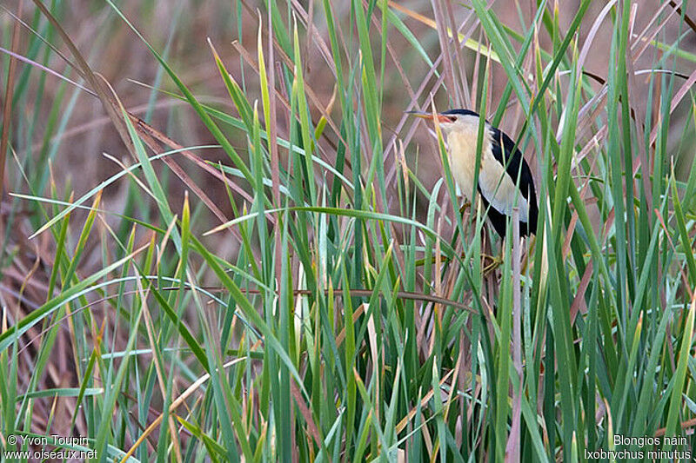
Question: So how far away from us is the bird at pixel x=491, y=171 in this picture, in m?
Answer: 1.727 m.

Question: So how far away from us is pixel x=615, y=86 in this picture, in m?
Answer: 1.291 m.

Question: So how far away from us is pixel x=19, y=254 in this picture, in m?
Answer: 2.090 m.

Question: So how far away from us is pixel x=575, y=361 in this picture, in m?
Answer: 1.298 m.

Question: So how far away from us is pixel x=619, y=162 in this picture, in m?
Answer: 1.298 m.

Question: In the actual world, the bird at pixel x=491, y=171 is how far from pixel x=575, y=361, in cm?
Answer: 47.8 cm.

